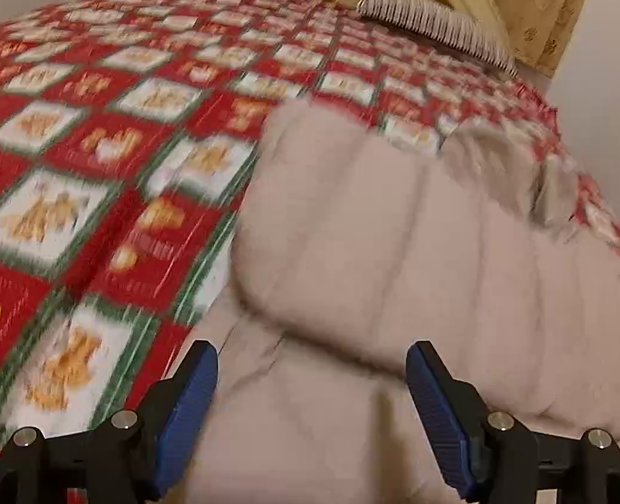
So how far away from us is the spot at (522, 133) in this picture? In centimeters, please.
67.5

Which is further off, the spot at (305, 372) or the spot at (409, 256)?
spot at (409, 256)

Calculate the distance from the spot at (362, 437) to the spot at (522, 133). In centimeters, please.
78.3

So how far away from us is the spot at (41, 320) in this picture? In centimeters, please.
15.0

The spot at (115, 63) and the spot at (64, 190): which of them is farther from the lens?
spot at (115, 63)

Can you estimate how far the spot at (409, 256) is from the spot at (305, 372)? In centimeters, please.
7.8

